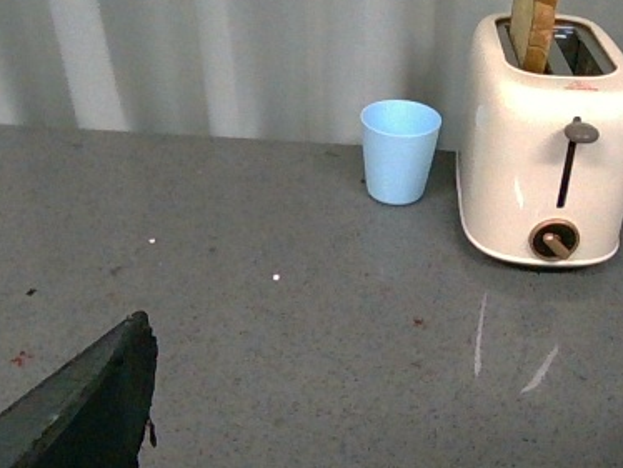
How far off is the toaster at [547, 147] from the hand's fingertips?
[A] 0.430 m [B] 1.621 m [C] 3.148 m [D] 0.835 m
A
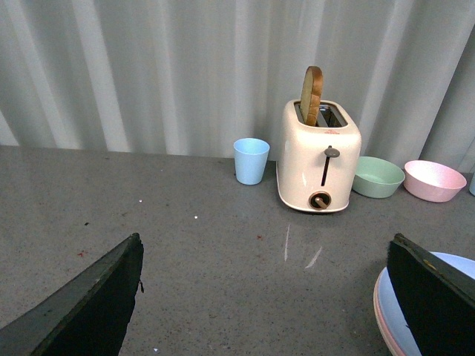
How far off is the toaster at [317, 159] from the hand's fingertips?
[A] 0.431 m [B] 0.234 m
A
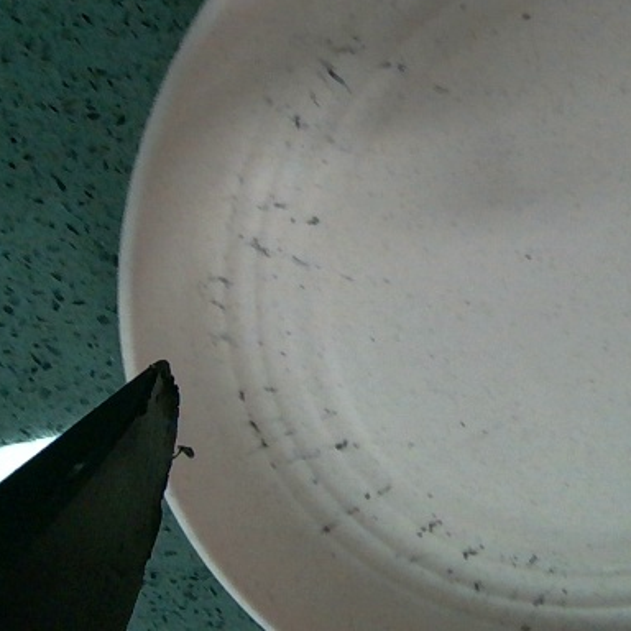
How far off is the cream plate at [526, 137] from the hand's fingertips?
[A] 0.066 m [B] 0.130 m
A
